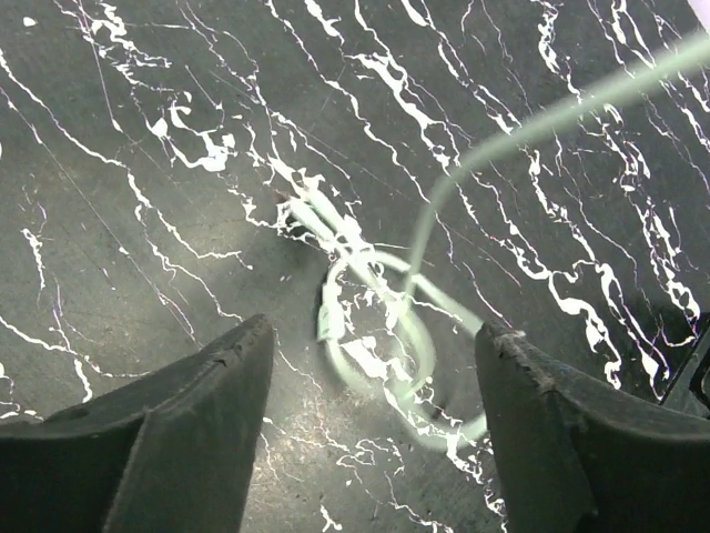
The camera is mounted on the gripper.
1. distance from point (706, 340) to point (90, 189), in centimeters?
46.2
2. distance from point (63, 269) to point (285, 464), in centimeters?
13.8
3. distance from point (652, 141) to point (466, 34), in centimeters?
20.4
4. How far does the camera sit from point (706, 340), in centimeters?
38.8
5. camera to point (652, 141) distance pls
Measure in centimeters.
41.4
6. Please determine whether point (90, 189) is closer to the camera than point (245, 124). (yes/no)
yes
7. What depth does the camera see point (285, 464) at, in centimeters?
23.8
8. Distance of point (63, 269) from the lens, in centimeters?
22.0
